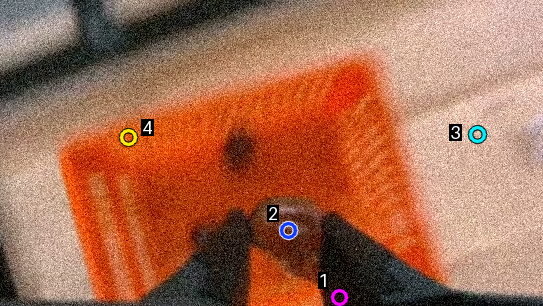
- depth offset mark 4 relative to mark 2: 0.08 m
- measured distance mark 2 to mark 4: 0.11 m
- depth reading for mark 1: 0.08 m
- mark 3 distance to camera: 0.23 m
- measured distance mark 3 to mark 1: 0.19 m
